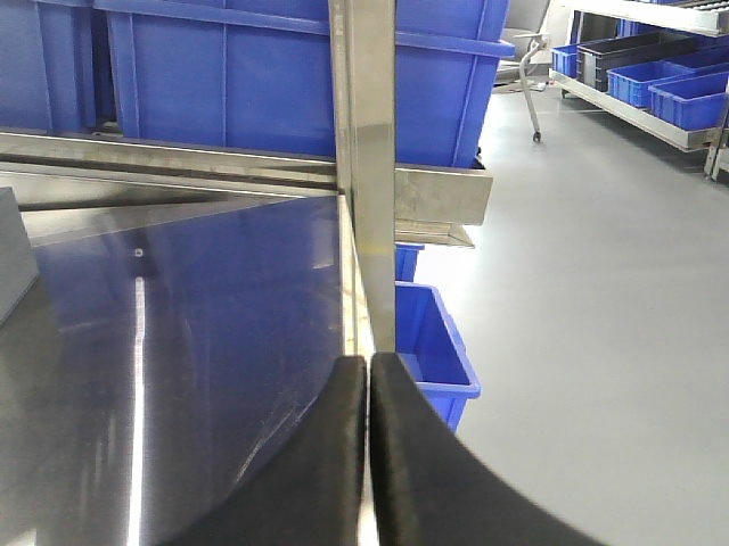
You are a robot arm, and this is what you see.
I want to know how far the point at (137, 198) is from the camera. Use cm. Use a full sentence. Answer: The point at (137, 198) sits 63.9 centimetres from the camera.
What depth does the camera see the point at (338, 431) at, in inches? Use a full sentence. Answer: The camera is separated from the point at (338, 431) by 3.3 inches.
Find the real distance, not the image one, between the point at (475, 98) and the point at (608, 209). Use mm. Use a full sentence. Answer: The distance separating the point at (475, 98) and the point at (608, 209) is roughly 2041 millimetres.
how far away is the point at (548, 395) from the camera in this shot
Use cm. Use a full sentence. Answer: The distance between the lens and the point at (548, 395) is 146.0 centimetres.
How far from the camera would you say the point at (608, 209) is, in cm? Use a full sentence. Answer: Looking through the camera, the point at (608, 209) is about 251.1 centimetres away.
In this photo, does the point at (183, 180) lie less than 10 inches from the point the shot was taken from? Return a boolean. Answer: false
